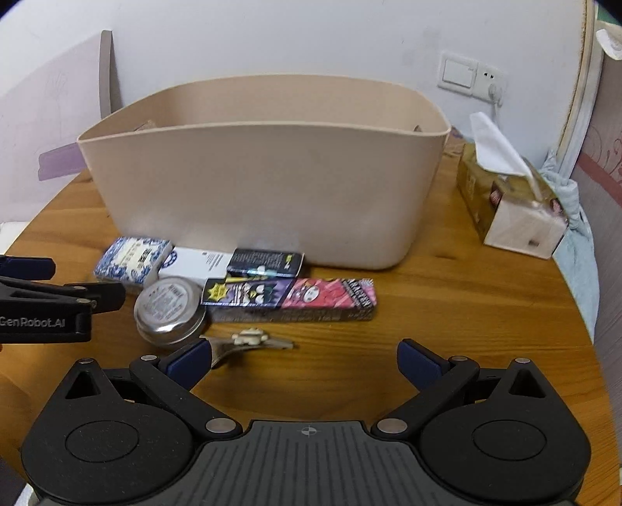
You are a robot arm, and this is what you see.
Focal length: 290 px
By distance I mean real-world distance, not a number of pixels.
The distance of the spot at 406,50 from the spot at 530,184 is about 44.4cm.
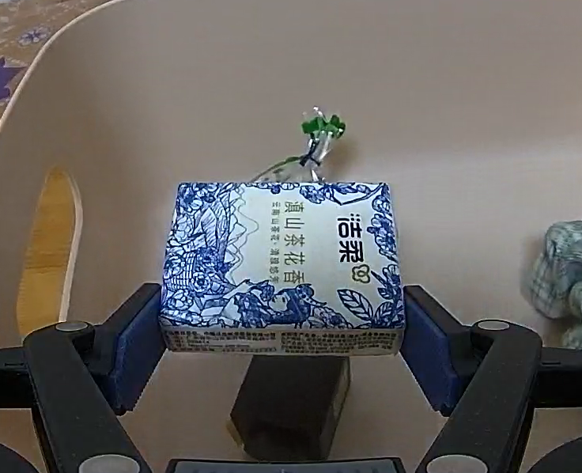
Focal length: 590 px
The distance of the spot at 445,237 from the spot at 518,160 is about 6.6cm.
